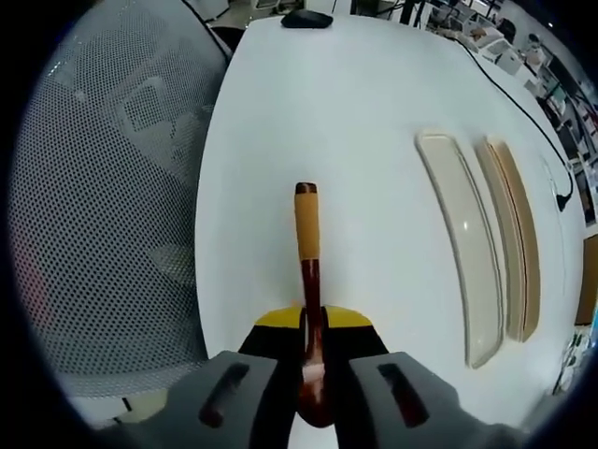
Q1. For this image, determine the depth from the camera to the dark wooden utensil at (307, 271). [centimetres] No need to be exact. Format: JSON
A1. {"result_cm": 12}

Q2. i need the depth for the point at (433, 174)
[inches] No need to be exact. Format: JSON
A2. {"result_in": 6}

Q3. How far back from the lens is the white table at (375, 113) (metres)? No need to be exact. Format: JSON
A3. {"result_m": 0.17}

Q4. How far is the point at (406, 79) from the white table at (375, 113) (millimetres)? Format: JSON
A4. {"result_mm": 107}

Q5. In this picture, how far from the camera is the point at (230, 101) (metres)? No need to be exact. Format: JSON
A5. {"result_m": 0.18}

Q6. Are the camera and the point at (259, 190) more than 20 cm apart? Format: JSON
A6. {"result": false}

